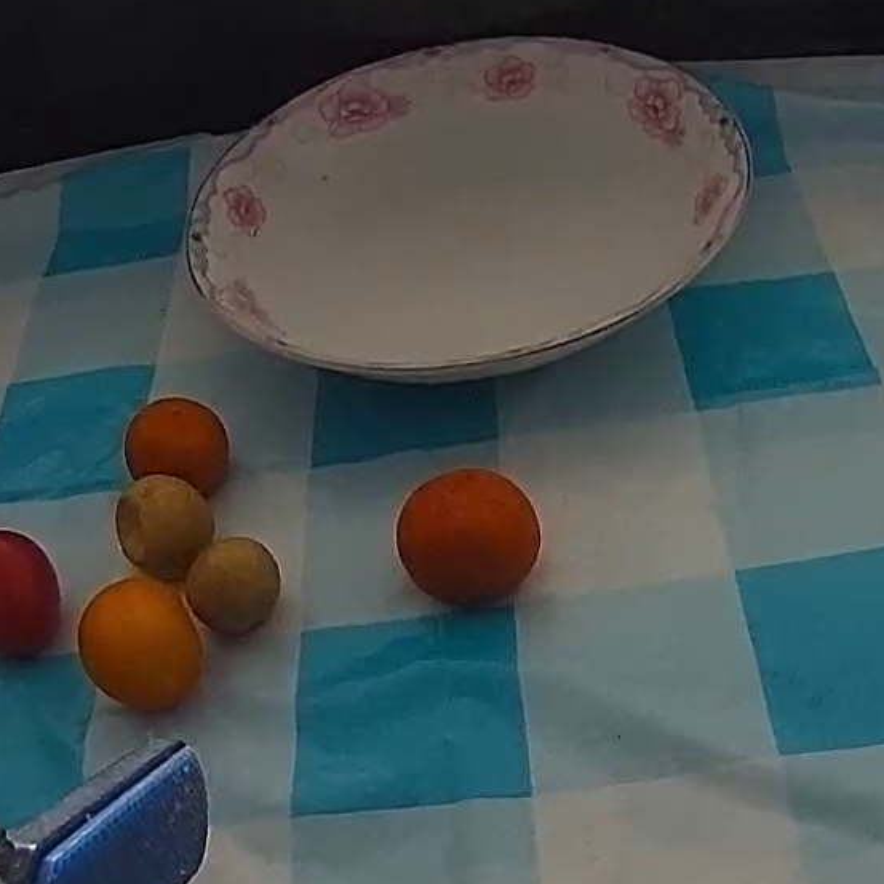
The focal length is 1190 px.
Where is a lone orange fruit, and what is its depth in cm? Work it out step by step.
Pixel: (467, 534)
Edge pixels: (395, 537), (542, 537)
Size in pixels = 542 - 395 = 147 px
Physical size ~ 3.7 cm
Depth = focal length * physical size / size in pixels = 1190 * 3.7 / 147 = 30.0 cm
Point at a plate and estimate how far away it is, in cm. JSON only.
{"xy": [472, 207], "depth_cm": 40.8}
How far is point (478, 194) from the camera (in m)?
0.413
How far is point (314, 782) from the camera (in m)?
0.270
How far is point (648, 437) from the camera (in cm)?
33.7
